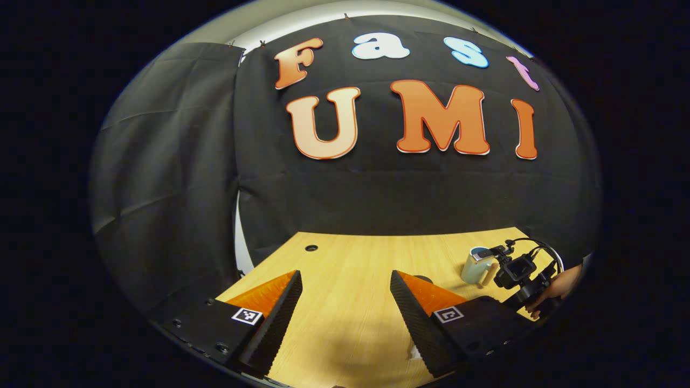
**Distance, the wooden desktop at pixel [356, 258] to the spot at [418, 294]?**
44.2 cm

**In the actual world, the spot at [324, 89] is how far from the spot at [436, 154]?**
49.7 cm

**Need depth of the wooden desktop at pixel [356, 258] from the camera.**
50.8 cm

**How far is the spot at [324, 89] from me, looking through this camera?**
54.2 cm

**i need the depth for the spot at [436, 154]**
51.1 cm

